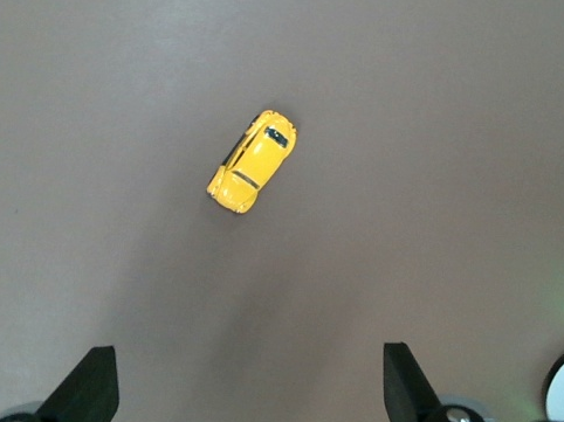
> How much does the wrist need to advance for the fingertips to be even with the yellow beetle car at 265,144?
28.8 centimeters.
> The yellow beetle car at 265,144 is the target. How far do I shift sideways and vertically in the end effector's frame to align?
0.3 centimeters left, 6.8 centimeters up.
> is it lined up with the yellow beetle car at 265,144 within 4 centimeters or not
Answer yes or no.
No.
